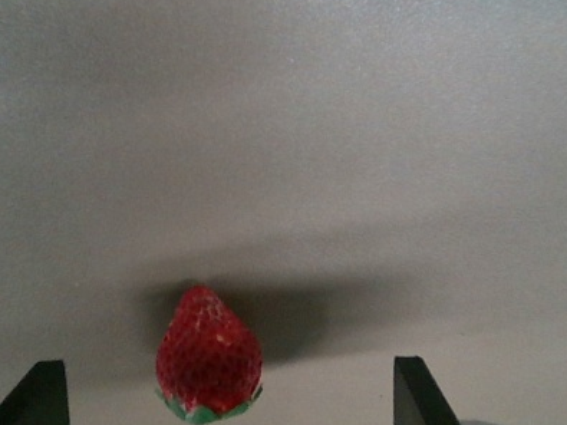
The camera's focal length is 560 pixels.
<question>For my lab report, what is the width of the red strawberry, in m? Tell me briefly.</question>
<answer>My estimate is 0.031 metres.</answer>
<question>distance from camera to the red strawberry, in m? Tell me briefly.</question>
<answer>Close to 0.153 metres.</answer>
